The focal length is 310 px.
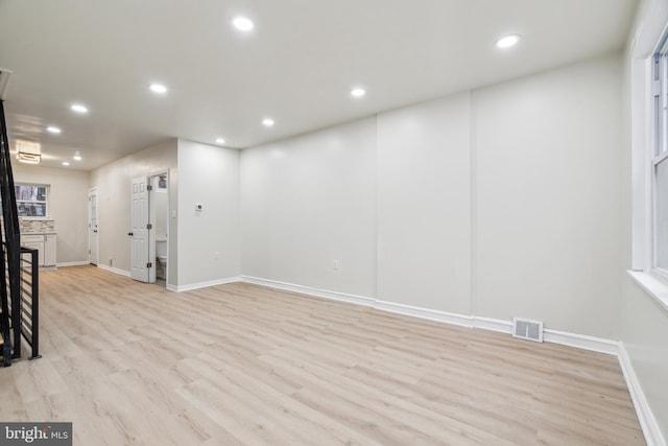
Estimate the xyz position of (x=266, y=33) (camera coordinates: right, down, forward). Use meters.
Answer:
(-0.52, -1.45, 2.38)

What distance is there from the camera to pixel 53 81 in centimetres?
316

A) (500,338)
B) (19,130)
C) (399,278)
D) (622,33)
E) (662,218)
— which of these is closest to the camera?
(662,218)

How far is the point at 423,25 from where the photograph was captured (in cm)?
229

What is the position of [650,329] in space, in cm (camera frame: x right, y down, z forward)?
(172, 58, 169)

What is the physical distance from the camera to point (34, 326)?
2584 mm

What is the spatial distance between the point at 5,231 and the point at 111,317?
1.60 meters

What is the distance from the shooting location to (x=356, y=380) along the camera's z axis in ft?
7.45

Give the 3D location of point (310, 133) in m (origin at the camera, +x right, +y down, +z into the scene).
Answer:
(-0.38, -1.44, 4.97)

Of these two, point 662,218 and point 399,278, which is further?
point 399,278

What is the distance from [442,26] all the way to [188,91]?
2.64 meters

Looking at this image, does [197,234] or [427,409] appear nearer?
[427,409]

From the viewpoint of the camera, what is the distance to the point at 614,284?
267 centimetres

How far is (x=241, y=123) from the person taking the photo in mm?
4539

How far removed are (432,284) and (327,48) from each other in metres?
2.69

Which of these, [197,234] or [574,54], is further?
[197,234]

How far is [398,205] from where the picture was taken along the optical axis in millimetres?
3914

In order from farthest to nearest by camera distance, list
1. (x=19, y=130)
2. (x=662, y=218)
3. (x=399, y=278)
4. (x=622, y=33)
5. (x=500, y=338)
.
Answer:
(x=19, y=130), (x=399, y=278), (x=500, y=338), (x=622, y=33), (x=662, y=218)

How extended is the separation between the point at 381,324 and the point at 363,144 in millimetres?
2381

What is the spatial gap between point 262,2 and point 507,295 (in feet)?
10.9

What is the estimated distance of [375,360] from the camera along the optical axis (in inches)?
102

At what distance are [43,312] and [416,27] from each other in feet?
17.6

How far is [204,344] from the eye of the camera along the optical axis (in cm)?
296
